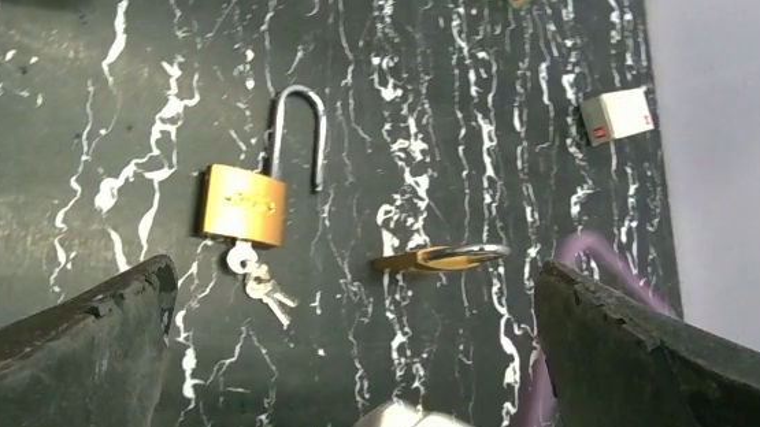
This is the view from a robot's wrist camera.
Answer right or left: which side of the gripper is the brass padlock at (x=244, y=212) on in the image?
left
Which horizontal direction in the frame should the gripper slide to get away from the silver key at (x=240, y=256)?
right
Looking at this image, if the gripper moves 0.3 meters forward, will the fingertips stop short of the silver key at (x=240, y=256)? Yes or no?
no
